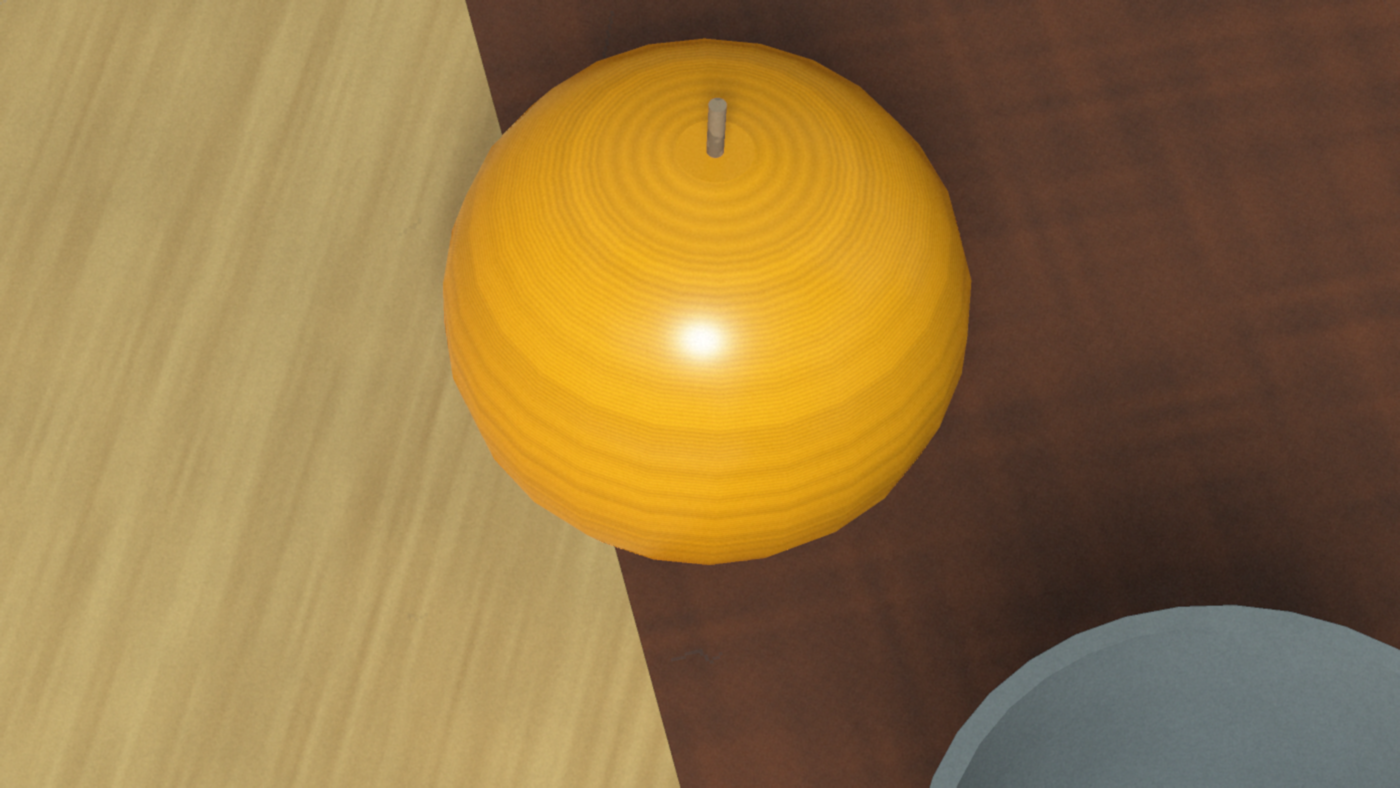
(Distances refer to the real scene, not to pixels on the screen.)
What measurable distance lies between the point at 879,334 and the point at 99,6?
0.569 feet

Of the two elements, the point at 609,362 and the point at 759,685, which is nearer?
the point at 609,362

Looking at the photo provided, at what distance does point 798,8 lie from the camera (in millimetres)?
663

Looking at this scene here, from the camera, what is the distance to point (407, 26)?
65.9cm

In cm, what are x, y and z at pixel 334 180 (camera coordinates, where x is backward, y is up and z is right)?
(-64.0, 3.5, -5.9)

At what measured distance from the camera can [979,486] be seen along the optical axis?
0.609 metres

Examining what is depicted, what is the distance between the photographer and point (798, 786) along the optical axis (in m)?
0.578

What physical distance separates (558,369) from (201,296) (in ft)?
0.312

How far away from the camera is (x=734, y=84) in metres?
0.563

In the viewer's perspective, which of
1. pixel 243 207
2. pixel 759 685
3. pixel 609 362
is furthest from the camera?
pixel 243 207

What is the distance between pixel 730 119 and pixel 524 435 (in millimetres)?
54

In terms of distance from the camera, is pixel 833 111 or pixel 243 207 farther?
pixel 243 207

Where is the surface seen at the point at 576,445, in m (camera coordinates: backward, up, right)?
(-0.557, -0.007, -0.017)

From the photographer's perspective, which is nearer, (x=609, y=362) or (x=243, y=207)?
(x=609, y=362)

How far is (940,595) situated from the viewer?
598 millimetres

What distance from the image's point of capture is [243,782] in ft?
1.890

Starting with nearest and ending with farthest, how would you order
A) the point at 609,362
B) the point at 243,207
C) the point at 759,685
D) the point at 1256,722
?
1. the point at 1256,722
2. the point at 609,362
3. the point at 759,685
4. the point at 243,207

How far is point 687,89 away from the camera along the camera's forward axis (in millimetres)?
562

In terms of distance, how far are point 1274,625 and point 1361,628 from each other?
120mm

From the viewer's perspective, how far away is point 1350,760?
1.615 feet

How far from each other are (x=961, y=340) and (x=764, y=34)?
0.105 meters

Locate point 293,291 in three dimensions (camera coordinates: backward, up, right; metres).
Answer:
(-0.627, 0.016, -0.064)

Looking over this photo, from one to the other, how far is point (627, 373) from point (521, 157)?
0.126 feet
